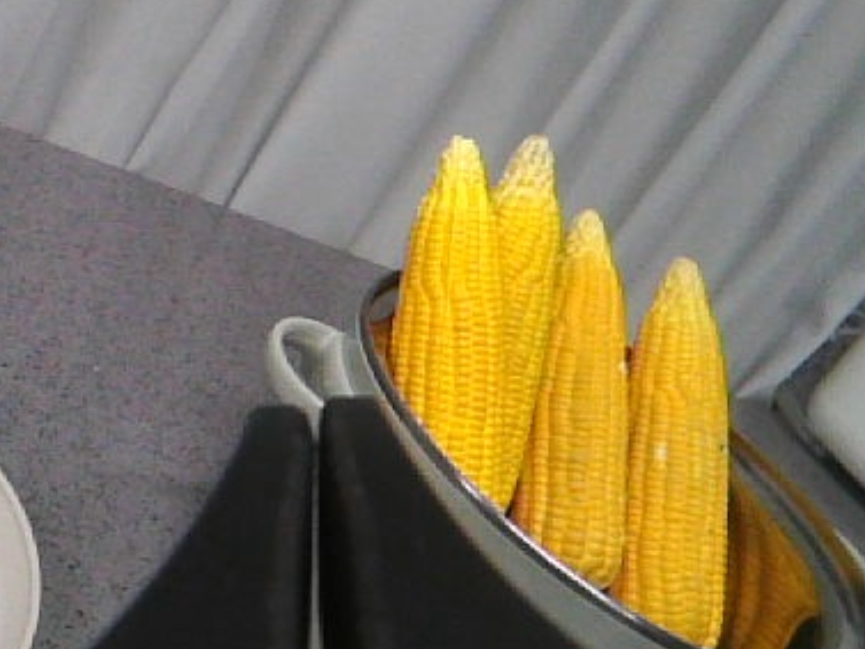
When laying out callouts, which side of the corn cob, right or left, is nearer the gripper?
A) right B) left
B

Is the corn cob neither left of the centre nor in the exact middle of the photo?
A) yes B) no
A

